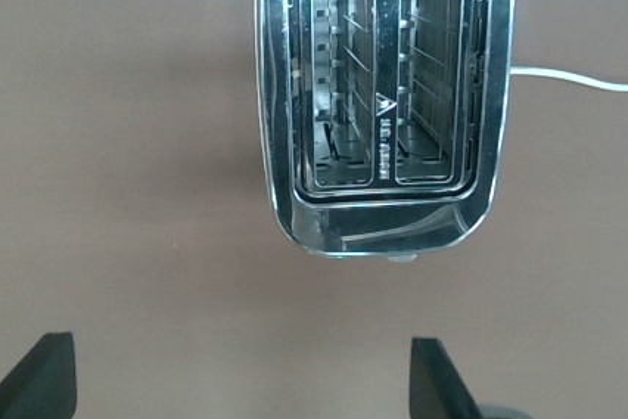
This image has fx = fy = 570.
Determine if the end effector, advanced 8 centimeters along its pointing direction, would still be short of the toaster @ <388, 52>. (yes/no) yes
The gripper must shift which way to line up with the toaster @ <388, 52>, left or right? right
